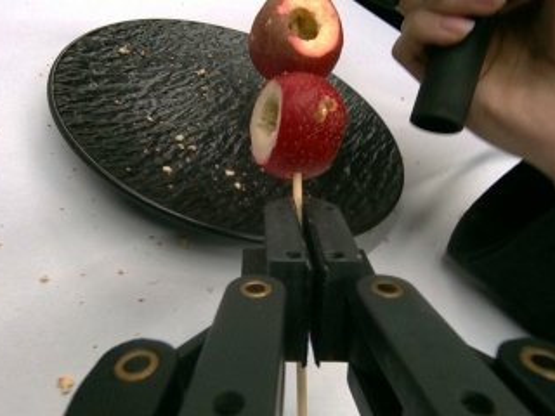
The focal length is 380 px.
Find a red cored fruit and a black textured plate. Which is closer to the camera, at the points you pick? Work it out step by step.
Red cored fruit: pixel (299, 111), depth ≈ 8.9 cm
Black textured plate: pixel (156, 82), depth ≈ 23.3 cm
Depths: 8.9 < 23.3
Closer: red cored fruit
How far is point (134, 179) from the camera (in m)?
0.16
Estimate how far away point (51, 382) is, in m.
0.12
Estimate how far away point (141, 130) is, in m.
0.20
